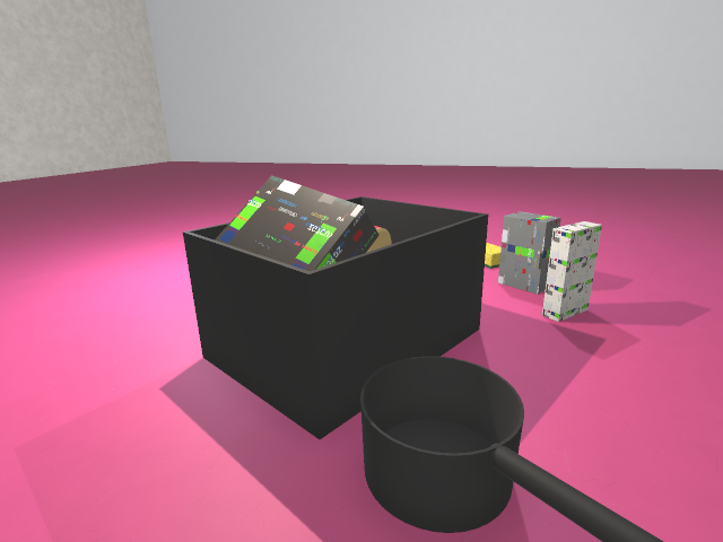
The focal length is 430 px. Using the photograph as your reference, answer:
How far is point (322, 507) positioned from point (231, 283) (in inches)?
12.04

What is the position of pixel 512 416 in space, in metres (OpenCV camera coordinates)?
(0.165, 0.159, 0.471)

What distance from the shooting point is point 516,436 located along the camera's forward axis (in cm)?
40.8

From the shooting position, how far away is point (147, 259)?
1.278 metres

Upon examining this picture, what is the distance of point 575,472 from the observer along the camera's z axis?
48.1 cm

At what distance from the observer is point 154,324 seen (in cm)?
85.8

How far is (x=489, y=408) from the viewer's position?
515mm

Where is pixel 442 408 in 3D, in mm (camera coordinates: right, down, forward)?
(104, 178, 557)

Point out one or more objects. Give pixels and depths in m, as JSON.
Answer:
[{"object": "box", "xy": [299, 226], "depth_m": 0.598}, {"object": "pot", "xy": [461, 422], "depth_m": 0.552}]

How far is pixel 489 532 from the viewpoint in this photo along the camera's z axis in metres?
0.413

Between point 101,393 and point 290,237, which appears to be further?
point 101,393

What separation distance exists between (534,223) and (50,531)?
3.020 ft

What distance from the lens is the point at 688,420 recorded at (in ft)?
1.830

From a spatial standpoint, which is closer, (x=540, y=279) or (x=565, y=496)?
(x=565, y=496)

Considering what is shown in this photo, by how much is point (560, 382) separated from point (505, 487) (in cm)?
27.6

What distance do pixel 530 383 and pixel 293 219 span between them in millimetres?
426

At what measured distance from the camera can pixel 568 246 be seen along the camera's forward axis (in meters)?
0.782

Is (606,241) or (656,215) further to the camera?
(656,215)
